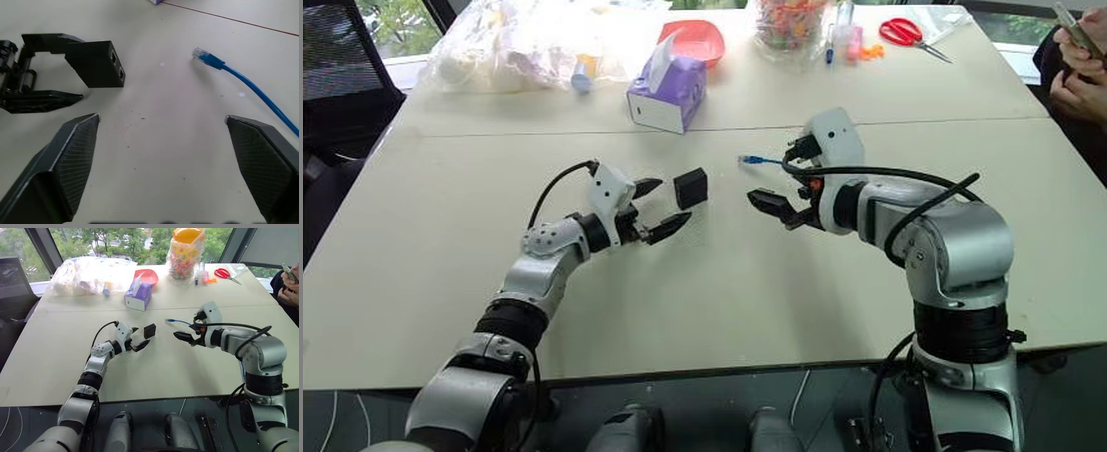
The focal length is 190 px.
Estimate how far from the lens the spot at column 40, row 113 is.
21.0 cm

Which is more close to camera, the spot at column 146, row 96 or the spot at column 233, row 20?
The spot at column 146, row 96

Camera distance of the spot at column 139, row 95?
20.6 cm

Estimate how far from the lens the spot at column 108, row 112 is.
20.1 cm

